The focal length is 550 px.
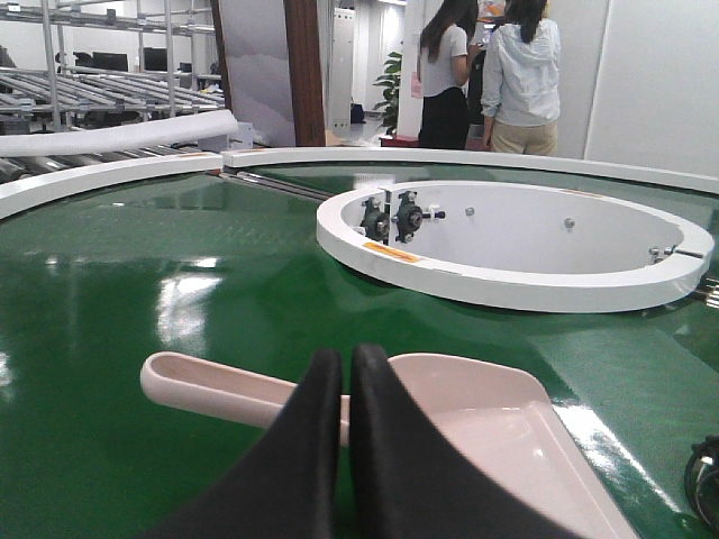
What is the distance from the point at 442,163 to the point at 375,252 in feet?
3.546

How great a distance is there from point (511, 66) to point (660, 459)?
2709 millimetres

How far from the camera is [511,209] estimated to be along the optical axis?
3.776ft

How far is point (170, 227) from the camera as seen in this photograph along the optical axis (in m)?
0.881

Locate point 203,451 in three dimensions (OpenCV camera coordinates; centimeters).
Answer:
(-9.4, 14.0, 37.6)

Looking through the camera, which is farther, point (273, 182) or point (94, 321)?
point (273, 182)

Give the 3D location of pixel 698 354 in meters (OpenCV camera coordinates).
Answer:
(0.347, 0.107, 0.545)

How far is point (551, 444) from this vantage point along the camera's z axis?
0.395 meters

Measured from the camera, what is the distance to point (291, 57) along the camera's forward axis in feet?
6.263

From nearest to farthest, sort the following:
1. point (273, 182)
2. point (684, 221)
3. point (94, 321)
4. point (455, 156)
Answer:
1. point (94, 321)
2. point (684, 221)
3. point (273, 182)
4. point (455, 156)

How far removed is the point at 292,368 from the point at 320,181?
897 mm

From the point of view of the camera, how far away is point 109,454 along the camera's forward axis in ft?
1.213

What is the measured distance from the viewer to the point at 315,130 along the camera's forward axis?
202.6 centimetres

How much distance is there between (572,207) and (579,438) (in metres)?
0.778

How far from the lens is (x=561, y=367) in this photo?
1.667 feet

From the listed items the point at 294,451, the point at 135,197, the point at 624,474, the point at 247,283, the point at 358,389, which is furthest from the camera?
the point at 135,197

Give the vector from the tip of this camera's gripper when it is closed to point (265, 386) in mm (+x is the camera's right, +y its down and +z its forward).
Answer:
(-43, 48, 186)

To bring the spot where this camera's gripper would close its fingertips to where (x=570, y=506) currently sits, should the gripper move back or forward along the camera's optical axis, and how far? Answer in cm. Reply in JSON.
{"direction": "forward", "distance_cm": 21.9}

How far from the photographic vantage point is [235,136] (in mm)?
1850

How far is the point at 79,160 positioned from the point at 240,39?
0.815 meters

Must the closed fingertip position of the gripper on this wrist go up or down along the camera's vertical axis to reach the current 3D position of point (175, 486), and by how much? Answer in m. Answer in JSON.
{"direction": "down", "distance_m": 0.119}

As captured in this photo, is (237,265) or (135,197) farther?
(135,197)

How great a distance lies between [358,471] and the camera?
9.5 cm

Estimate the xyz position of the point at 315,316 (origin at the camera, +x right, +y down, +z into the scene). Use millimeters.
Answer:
(-30, 76, 589)

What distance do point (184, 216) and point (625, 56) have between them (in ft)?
10.596

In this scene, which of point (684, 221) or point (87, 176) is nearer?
point (684, 221)

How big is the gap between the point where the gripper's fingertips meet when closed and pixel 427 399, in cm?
29.4
